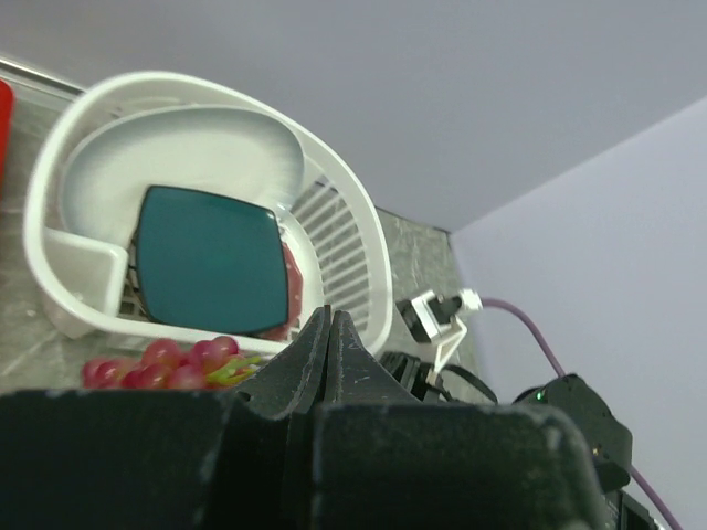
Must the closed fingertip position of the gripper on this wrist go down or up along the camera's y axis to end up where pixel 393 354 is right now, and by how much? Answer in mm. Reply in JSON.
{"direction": "down", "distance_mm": 49}

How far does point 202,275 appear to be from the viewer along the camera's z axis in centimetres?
50.1

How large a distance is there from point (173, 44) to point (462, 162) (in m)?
0.508

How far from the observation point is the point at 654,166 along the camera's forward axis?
2.431 ft

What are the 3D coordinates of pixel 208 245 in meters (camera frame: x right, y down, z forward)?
(-0.173, -0.027, 0.520)

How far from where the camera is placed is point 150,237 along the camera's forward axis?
1.569 ft

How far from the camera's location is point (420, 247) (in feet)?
3.119

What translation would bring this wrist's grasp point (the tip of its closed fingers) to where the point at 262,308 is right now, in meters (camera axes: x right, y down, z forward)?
(-0.104, 0.032, 0.382)

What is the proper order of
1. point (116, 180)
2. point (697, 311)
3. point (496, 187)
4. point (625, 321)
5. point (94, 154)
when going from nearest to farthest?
point (94, 154) → point (116, 180) → point (697, 311) → point (625, 321) → point (496, 187)

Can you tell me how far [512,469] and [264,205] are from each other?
62.8 centimetres

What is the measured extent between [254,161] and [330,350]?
0.532m

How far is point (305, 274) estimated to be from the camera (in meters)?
0.688

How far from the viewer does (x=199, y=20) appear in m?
0.483

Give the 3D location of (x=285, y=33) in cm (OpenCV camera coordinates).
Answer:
(-7.9, -27.9, 51.0)

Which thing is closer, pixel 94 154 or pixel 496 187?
pixel 94 154

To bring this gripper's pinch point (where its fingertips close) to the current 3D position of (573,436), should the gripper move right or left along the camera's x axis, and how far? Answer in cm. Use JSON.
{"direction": "right", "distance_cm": 2.2}

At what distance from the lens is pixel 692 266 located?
68.3cm

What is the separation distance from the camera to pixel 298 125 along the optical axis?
592 mm

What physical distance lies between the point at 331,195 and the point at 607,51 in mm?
432

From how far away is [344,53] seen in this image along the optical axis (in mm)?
546

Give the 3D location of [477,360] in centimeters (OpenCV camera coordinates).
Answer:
(27.2, 20.0, 93.3)

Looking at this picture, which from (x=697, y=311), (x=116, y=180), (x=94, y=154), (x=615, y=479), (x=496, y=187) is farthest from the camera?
(x=496, y=187)

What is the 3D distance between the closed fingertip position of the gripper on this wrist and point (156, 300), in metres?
0.364

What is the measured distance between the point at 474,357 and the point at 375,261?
1.444 ft

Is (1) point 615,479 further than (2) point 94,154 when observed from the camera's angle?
No

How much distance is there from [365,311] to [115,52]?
44.7cm

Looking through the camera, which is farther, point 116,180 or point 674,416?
point 674,416
